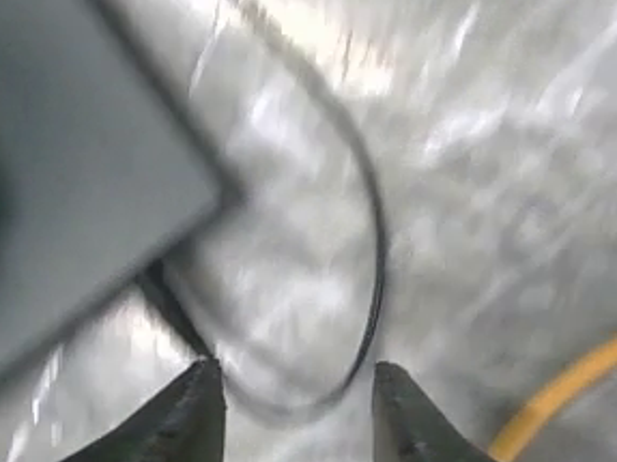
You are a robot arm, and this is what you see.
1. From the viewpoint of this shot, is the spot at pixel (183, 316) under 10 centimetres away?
No.
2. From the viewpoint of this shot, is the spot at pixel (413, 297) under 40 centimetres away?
Yes.
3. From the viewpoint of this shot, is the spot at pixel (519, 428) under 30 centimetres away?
Yes.
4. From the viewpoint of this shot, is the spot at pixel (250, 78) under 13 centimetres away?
No.
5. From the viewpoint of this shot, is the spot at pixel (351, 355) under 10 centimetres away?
No.
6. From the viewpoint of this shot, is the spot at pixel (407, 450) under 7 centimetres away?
No.
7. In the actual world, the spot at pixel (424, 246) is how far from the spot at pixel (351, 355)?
About 3.3 centimetres.
